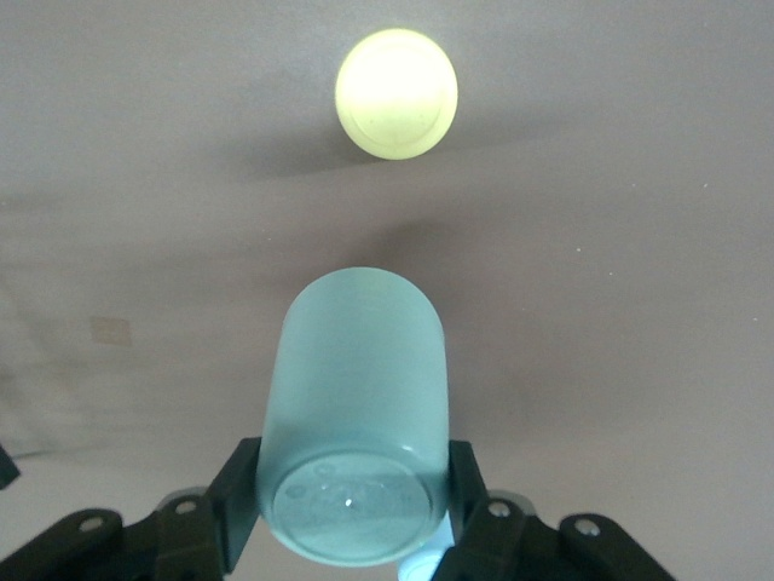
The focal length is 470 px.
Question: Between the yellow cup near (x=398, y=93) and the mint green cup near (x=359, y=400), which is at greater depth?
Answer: The yellow cup

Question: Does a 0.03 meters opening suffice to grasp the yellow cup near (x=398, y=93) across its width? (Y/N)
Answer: N

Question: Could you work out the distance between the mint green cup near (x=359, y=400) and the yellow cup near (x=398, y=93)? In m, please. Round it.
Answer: ~0.14 meters

